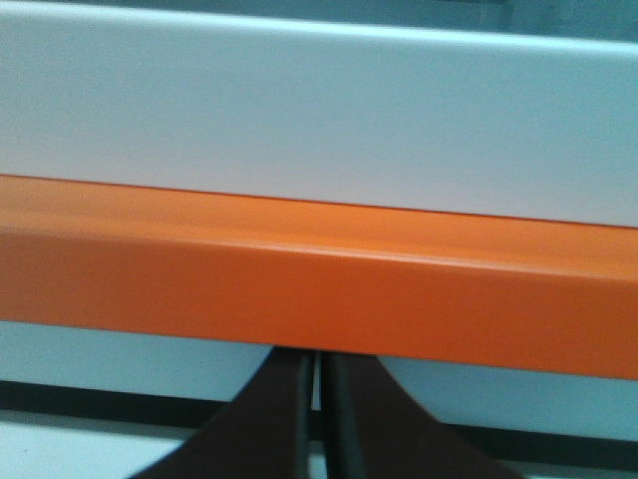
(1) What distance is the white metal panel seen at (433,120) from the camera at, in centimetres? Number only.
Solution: 9.8
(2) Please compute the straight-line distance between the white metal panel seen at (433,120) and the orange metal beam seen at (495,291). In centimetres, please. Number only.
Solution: 3.5
